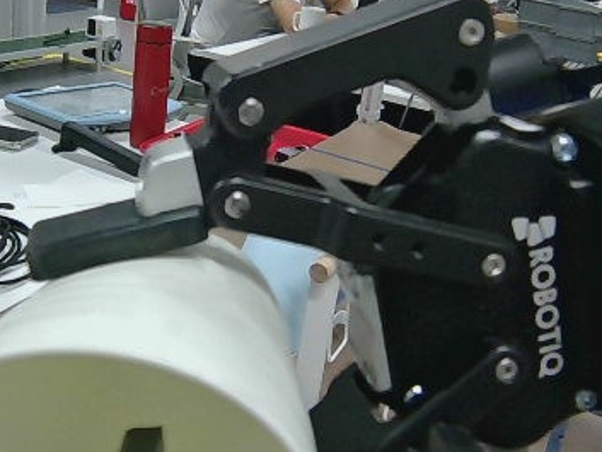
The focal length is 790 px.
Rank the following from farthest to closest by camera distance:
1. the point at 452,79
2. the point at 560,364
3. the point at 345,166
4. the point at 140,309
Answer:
the point at 345,166 → the point at 560,364 → the point at 452,79 → the point at 140,309

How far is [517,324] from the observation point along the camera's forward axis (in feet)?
0.617

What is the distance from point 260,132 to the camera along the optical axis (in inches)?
6.32

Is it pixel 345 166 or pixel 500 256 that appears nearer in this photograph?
pixel 500 256

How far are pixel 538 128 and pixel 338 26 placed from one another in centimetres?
5.0

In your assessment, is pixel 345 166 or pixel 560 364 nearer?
pixel 560 364

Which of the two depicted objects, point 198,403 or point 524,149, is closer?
point 198,403

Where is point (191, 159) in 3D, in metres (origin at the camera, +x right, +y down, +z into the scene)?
(-0.023, -0.014, 0.163)

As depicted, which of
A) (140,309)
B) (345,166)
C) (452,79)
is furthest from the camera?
(345,166)

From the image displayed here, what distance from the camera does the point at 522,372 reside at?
18.5 cm

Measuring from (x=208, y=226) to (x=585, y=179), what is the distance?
0.084 m

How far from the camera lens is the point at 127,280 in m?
0.156

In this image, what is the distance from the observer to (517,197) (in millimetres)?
179

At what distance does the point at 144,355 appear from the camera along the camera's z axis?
0.441ft

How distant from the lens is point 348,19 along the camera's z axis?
171 mm

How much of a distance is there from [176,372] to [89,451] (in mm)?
57

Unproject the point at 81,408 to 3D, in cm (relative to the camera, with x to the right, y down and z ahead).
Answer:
(-4.8, 4.0, 17.3)

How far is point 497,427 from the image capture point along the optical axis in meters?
0.196

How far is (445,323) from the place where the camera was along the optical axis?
18.4 centimetres

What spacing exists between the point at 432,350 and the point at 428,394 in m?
0.011

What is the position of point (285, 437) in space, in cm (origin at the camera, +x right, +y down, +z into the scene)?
(-0.3, 3.7, 14.0)

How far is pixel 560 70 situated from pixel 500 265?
102mm
